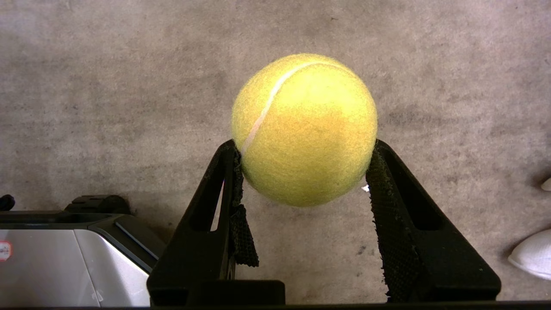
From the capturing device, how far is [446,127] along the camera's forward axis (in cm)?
55.7

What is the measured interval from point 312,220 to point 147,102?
15.87 inches

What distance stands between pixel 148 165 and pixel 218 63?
0.247 meters

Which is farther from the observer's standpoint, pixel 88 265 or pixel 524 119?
pixel 524 119

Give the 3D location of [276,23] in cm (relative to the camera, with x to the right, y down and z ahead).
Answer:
(-0.3, -25.6, 55.0)

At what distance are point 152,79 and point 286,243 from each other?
1.377 ft

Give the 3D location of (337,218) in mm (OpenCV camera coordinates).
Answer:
(120, 129, 559)

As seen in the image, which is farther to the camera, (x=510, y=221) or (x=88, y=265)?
(x=510, y=221)

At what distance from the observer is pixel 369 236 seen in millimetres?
558

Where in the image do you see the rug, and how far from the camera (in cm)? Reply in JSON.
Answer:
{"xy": [107, 86], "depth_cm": 55.1}

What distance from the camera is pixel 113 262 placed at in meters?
0.310

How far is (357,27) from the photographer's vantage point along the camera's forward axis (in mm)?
550

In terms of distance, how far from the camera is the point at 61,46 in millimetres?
547

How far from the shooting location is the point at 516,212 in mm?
564

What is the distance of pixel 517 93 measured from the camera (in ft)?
1.828

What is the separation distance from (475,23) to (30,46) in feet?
2.883

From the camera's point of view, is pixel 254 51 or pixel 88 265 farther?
pixel 254 51

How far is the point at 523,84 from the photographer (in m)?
0.557
